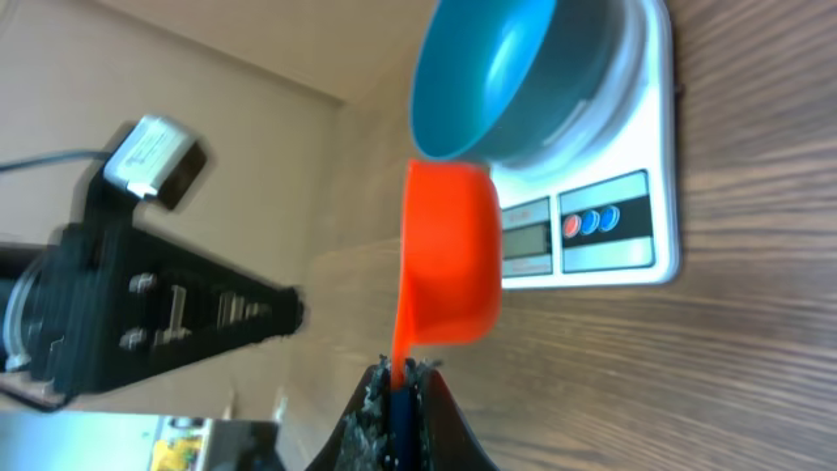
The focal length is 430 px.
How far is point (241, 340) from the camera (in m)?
0.18
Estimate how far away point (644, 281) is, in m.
0.23
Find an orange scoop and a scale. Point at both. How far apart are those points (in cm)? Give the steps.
Orange scoop: pixel (451, 253), depth: about 9.5 cm
Scale: pixel (589, 204), depth: about 26.8 cm
Offset across the image: about 10.4 cm
Depth offset = 26.8 - 9.5 = 17.3 cm
Straight-line distance = sqrt(offset across the image^2 + depth offset^2) = sqrt(10.4^2 + 17.3^2) = 20.2 cm
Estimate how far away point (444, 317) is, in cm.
9.6
